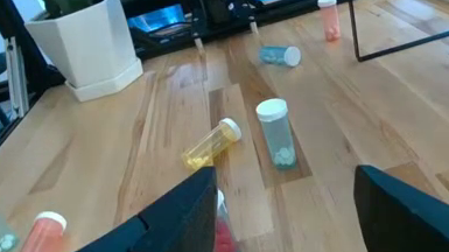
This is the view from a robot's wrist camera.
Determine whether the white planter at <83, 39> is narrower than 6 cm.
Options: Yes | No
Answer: No
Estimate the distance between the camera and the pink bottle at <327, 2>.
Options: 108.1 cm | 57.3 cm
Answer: 57.3 cm
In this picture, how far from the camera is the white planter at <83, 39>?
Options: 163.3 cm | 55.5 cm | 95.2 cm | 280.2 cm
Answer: 55.5 cm
